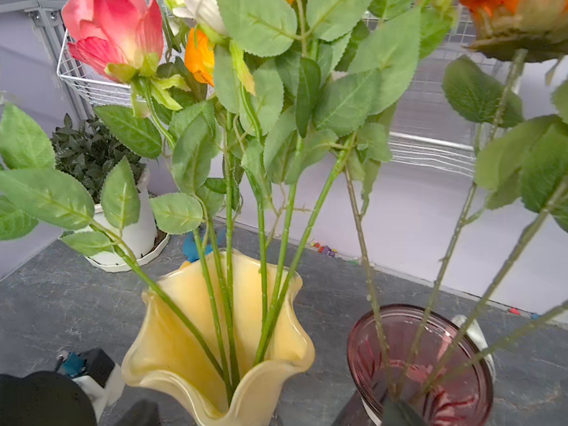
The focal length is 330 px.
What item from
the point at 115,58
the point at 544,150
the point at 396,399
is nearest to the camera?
the point at 544,150

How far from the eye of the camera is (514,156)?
0.231m

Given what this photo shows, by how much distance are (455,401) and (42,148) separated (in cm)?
33.8

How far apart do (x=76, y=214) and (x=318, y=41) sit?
208mm

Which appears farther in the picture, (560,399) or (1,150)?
(560,399)

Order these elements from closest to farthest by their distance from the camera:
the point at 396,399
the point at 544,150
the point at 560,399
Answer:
the point at 544,150
the point at 396,399
the point at 560,399

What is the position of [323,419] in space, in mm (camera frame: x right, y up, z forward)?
(50, -246, 406)

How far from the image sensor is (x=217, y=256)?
299 mm

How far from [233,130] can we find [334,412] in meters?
0.353

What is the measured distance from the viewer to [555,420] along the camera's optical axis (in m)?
0.413

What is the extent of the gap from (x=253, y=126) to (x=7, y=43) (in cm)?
61.4

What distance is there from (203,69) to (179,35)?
0.103 feet

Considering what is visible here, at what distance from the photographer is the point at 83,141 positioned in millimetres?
516

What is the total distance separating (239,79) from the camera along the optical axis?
0.235m

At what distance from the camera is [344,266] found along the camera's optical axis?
0.611 m

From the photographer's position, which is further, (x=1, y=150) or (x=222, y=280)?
(x=222, y=280)

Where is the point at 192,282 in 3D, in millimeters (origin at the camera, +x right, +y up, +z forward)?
(-83, -59, 288)

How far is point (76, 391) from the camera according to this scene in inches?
7.91

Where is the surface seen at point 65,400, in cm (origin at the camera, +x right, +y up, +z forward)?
(-13.6, -10.9, 19.0)

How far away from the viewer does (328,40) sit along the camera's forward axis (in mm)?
227

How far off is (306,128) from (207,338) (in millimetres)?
190

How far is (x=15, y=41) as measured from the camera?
584 mm
